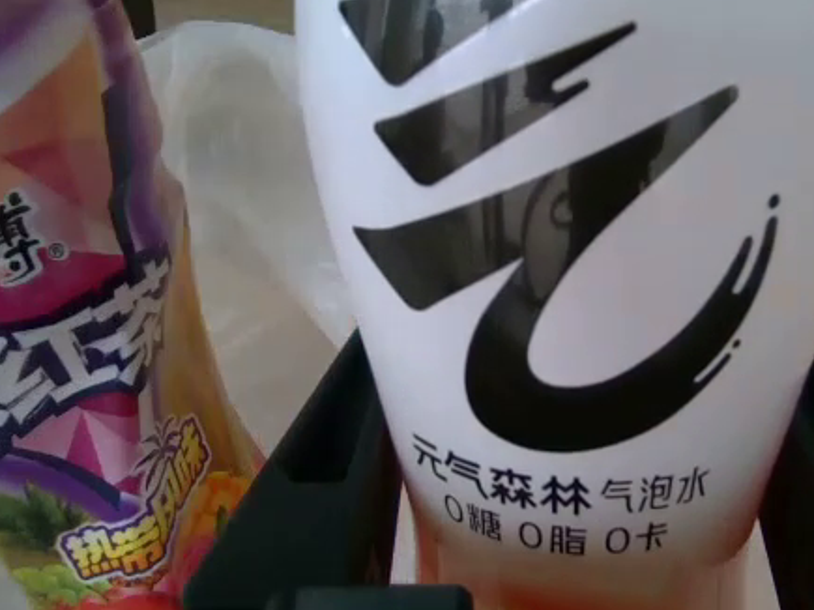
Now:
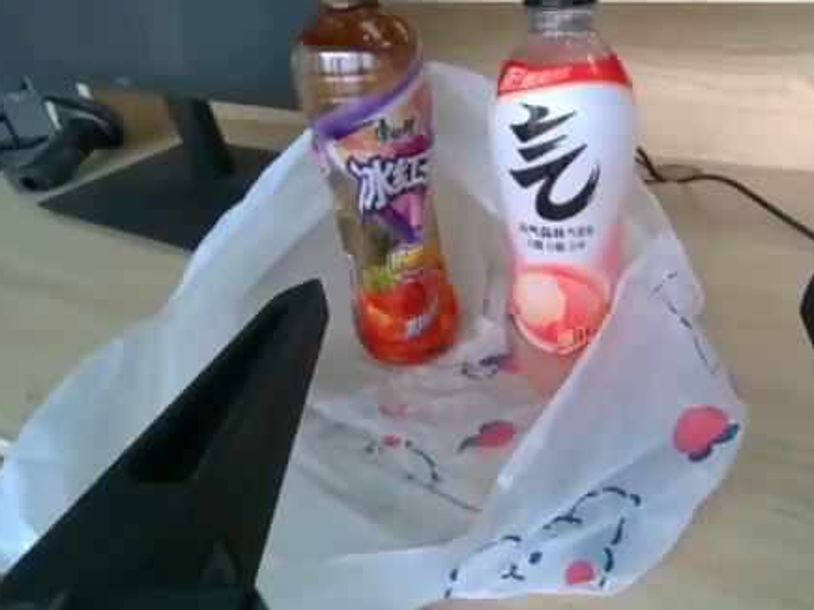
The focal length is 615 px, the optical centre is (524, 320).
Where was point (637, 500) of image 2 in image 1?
out of view
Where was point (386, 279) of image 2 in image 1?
[71, 587]
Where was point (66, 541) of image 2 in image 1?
on the gripper
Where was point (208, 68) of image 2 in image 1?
out of view
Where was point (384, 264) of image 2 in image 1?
[55, 561]
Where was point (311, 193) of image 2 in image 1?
out of view
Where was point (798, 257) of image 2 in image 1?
out of view
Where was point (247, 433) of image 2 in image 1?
on the gripper
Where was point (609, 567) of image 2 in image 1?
out of view
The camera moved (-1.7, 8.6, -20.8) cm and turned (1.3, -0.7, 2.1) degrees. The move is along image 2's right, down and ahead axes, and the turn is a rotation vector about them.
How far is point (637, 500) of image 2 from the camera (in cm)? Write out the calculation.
Same point in image 1: out of view, so can't triangulate
Depth by eye ≈ 25.2 cm
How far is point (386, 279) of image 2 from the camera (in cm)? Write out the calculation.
Same point in image 1: (71, 587)
Lens distortion: small
With the camera's turn undone = (71, 587) rotated by (-1.3, 0.7, -2.1) degrees = (88, 618)
Shift in y = 618 − 279 = 339 px
Pixels from centre = 618 − 320 = 298 px
Depth = (focal length × move down − pixels from centre × move ahead) ÷ shift = (615 × 8.6 − 298 × (-20.8)) ÷ 339 = (5289 − (-6198.4)) ÷ 339 = 11487.4 ÷ 339 = 33.9 cm
